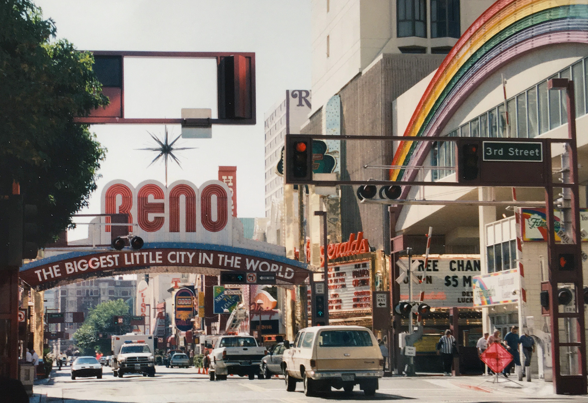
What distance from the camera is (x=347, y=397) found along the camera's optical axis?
22750 millimetres

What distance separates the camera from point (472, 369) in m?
38.2

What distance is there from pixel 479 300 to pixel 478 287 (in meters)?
0.55

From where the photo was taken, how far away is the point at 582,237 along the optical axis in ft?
101

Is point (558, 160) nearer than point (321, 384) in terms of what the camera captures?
No

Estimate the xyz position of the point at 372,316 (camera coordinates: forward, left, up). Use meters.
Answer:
(45.12, -3.91, -5.75)

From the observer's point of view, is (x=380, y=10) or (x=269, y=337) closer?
(x=380, y=10)

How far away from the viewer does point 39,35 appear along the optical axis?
21828mm

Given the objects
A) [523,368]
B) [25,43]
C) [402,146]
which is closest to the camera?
[25,43]

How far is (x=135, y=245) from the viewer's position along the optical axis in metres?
34.2

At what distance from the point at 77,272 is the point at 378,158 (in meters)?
18.2

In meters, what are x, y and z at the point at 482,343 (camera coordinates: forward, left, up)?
(33.44, -6.97, -5.27)

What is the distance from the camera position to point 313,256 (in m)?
56.2

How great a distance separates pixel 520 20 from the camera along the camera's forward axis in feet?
116

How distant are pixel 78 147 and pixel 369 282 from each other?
86.1 ft

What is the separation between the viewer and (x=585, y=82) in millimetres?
30438

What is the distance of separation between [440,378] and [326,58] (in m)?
34.8

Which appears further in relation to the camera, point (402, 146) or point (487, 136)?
point (402, 146)

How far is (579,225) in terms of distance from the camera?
24.0 m

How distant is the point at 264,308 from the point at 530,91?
48.3 metres

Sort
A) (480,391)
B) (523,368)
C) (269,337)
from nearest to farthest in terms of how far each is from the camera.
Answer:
(480,391), (523,368), (269,337)

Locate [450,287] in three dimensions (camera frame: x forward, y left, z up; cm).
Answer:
(4478, -775, -429)

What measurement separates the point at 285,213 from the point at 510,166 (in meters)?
38.1
